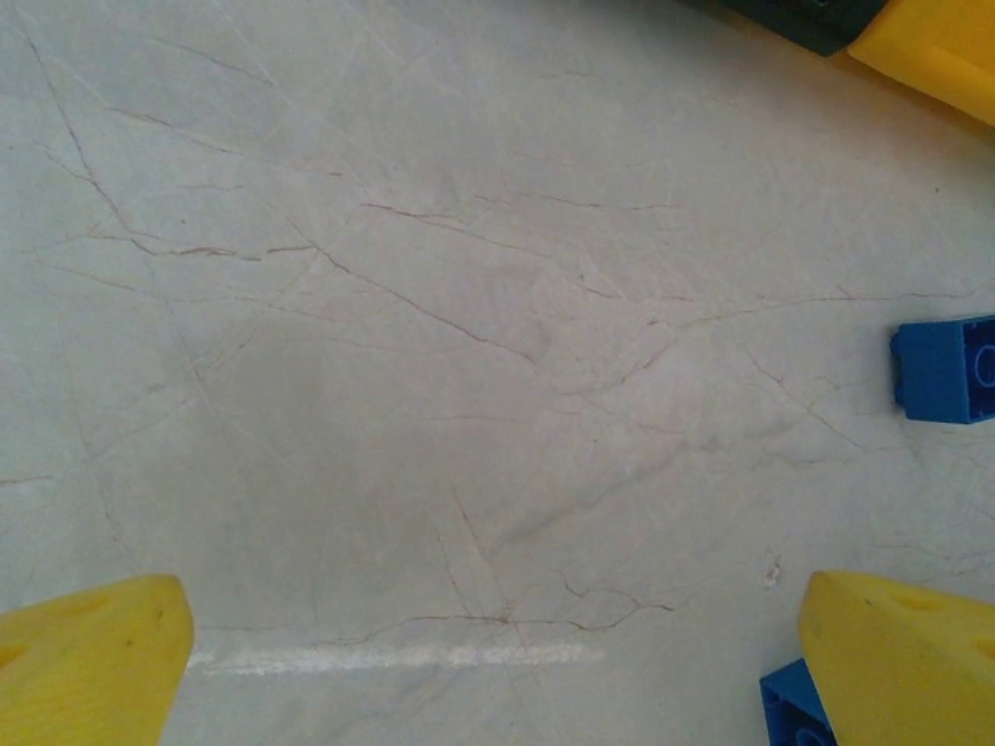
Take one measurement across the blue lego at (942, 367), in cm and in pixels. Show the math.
Actual size ~ 3.1 cm
Opposite edges: (942, 322), (942, 421)
Size in pixels = 421 - 322 = 99 px
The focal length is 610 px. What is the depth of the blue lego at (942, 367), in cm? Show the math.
Distance = focal length * actual size / size in pixels = 610 * 3.1 / 99 = 19.1 cm
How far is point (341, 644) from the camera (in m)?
0.142
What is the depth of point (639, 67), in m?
0.167
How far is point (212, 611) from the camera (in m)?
0.132
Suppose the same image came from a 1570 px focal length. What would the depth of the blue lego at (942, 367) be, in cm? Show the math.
Distance = focal length * actual size / size in pixels = 1570 * 3.1 / 99 = 49.2 cm
